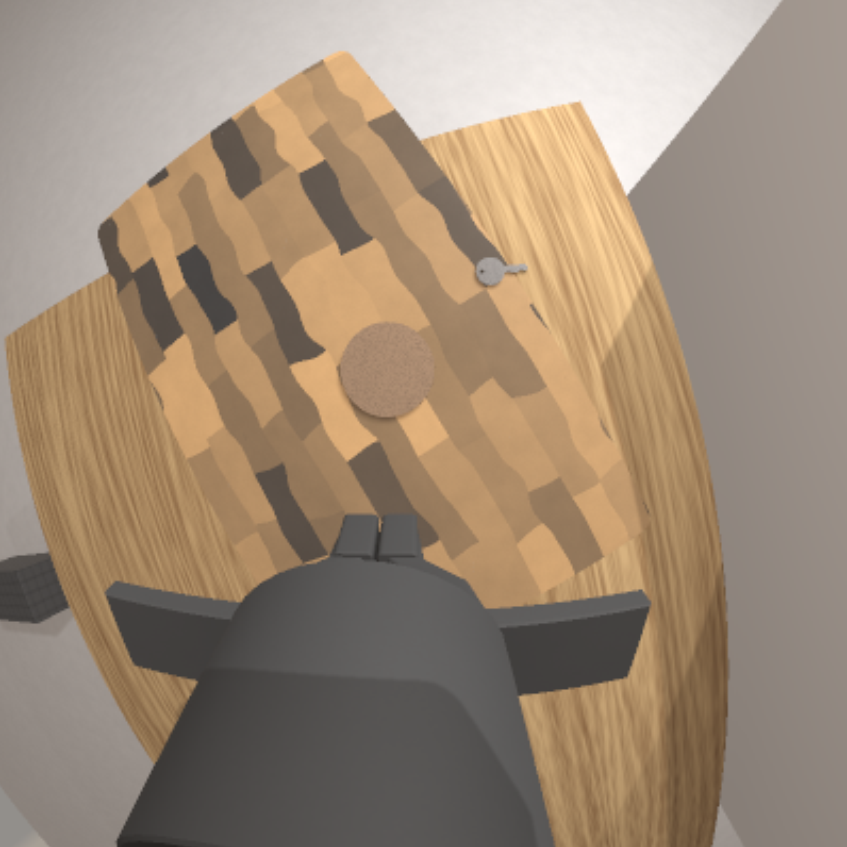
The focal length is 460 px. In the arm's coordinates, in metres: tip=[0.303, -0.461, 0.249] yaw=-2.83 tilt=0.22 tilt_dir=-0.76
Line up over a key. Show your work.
Key: at (494, 271)
Going straight down, the gripper lands at: (435, 434)
Error right in the image ~ 0.057 m
Error up in the image ~ 0.152 m
Image right, in the arm's axes = (cos(yaw), sin(yaw)) = (cos(-2.83), sin(-2.83)) = (-0.952, -0.307)
Image up, in the arm's axes = (-sin(yaw), cos(yaw)) = (0.307, -0.952)
Move = error right * image right + error up * image up = 0.057 * (-0.952, -0.307) + 0.152 * (0.307, -0.952) = (-0.008, -0.162) m
Goal = tip + move = (0.303, -0.461) + (-0.008, -0.162) = (0.295, -0.623) m
Length of the move = sqrt((-0.008)**2 + (-0.162)**2) = 0.162 m
Lined up already (within 0.02 m)? 0.162 >= 0.02, so no
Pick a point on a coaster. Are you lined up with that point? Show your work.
Coaster: at (388, 369)
Going straight down, the gripper lands at: (435, 434)
Error right in the image ~ -0.044 m
Error up in the image ~ 0.060 m
Image right, in the arm's axes = (cos(yaw), sin(yaw)) = (cos(-2.83), sin(-2.83)) = (-0.952, -0.307)
Image up, in the arm's axes = (-sin(yaw), cos(yaw)) = (0.307, -0.952)
Move = error right * image right + error up * image up = -0.044 * (-0.952, -0.307) + 0.060 * (0.307, -0.952) = (0.060, -0.044) m
Goal = tip + move = (0.303, -0.461) + (0.060, -0.044) = (0.363, -0.505) m
Length of the move = sqrt(0.060**2 + (-0.044)**2) = 0.074 m
Lined up (within 0.02 m)? 0.074 >= 0.02, so no
